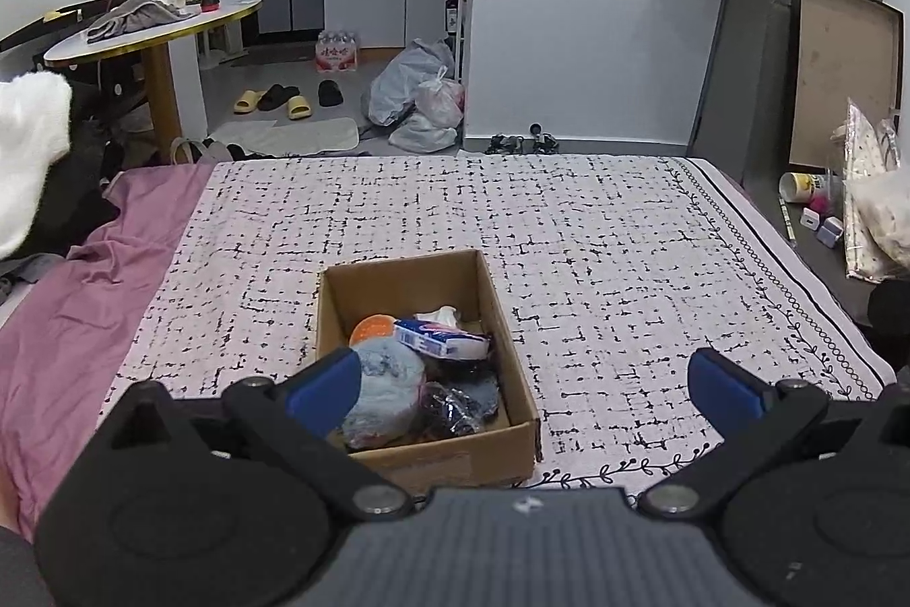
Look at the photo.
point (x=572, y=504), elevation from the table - 0.328 meters
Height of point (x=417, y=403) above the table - 0.062 meters
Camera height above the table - 0.390 meters
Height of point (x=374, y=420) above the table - 0.059 meters
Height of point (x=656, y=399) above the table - 0.000 meters
